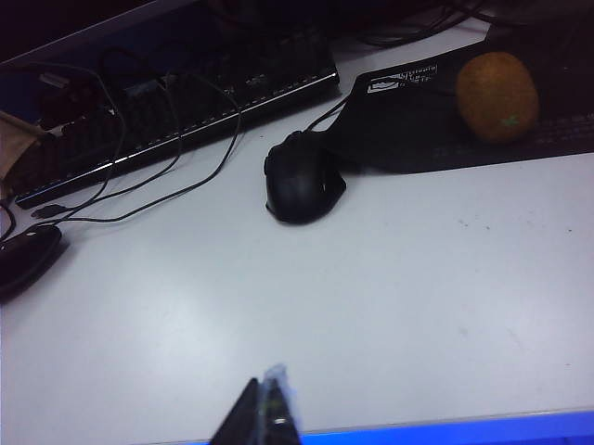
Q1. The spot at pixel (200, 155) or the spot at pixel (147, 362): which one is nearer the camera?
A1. In the comparison between the spot at pixel (200, 155) and the spot at pixel (147, 362), the closer to the camera is the spot at pixel (147, 362).

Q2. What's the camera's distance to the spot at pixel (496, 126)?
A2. The range from the camera to the spot at pixel (496, 126) is 12.0 inches.

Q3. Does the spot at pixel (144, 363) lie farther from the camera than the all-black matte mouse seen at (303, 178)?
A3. no

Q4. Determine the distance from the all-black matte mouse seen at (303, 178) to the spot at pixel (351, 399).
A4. distance from the all-black matte mouse seen at (303, 178) to the spot at pixel (351, 399) is roughly 6.7 inches

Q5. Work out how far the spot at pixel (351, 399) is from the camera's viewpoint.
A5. The range from the camera to the spot at pixel (351, 399) is 8.5 inches.

